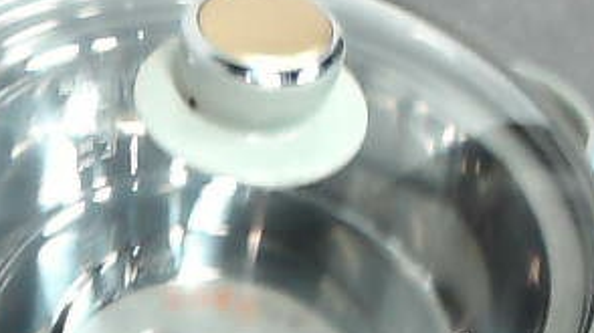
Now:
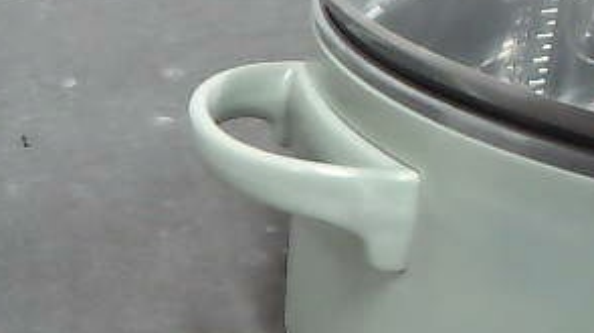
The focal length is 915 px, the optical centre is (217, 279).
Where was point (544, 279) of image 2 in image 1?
out of view
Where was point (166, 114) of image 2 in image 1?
out of view
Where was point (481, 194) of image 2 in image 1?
out of view
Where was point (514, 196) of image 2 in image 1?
out of view
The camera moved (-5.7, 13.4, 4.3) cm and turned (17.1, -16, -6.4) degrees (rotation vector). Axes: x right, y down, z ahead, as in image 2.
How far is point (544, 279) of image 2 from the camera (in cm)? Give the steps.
Same point in image 1: out of view, so can't triangulate
Depth by eye ≈ 18.3 cm
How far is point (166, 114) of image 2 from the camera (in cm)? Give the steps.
Same point in image 1: out of view, so can't triangulate
Depth by eye ≈ 52.4 cm
